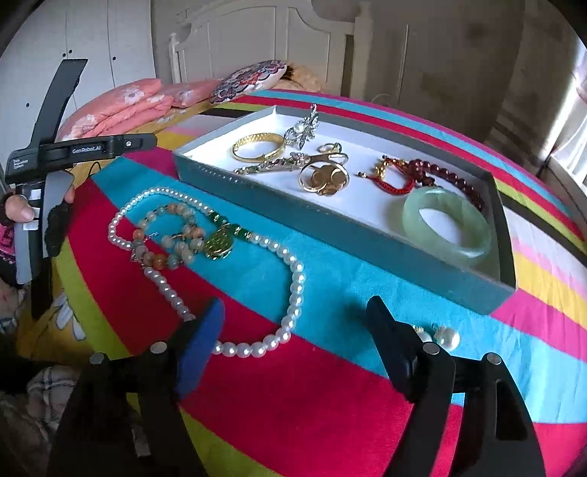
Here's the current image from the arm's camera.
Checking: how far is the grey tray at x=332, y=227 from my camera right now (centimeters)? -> 14.0 cm
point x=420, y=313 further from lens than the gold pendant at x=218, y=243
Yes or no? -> no
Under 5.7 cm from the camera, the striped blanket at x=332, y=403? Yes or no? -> no
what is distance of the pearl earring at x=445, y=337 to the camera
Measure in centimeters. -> 9.7 cm
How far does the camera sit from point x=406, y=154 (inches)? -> 9.1 in
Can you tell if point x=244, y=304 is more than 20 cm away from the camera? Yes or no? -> no
